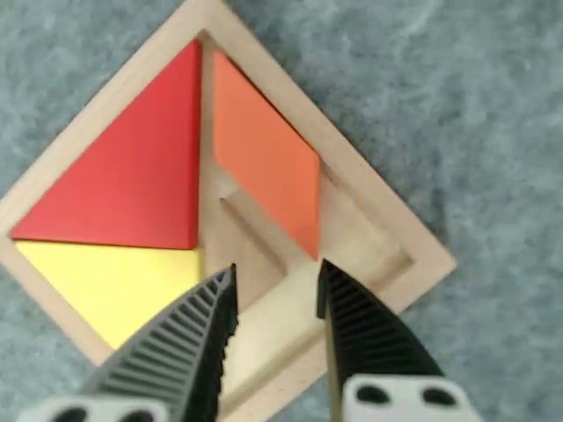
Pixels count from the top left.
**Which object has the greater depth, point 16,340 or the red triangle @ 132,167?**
Point 16,340

